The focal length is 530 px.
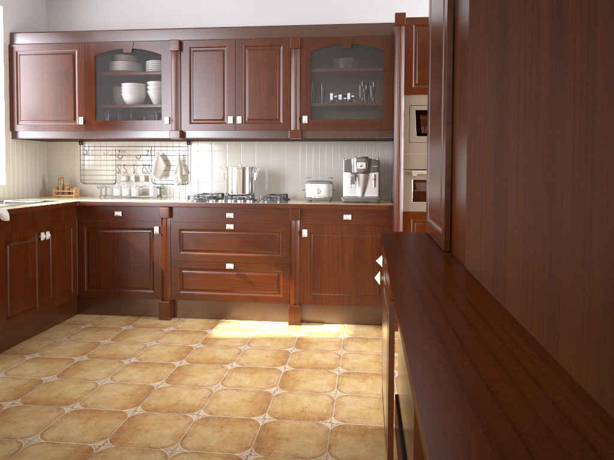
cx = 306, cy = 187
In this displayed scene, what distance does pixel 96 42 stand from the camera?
3.79 m

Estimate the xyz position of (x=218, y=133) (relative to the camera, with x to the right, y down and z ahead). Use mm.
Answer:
(-622, -379, 3729)

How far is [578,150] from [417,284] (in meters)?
0.56

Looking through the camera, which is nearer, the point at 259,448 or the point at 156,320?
the point at 259,448

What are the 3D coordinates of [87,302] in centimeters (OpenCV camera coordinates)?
(-156, 82, 377)

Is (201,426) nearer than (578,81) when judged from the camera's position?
No

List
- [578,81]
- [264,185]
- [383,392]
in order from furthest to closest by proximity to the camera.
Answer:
[264,185] > [383,392] > [578,81]

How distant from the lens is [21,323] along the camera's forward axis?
3156 millimetres

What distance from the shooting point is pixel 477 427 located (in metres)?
0.52

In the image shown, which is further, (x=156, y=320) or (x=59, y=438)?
(x=156, y=320)

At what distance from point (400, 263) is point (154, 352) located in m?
2.08

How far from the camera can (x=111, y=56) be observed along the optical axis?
3784mm

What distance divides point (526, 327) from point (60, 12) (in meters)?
4.29

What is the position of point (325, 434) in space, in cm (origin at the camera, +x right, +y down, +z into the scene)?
(7, 97, 209)

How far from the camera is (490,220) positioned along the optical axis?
4.47ft

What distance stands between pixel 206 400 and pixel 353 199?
1699mm

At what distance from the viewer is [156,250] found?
12.0 feet

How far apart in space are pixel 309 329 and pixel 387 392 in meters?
1.86

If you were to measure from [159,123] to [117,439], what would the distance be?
7.38ft

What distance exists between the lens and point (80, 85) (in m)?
3.81

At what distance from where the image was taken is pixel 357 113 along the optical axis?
360 cm

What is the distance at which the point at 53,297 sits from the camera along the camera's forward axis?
3.47m

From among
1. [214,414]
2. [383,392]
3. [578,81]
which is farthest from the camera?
[214,414]
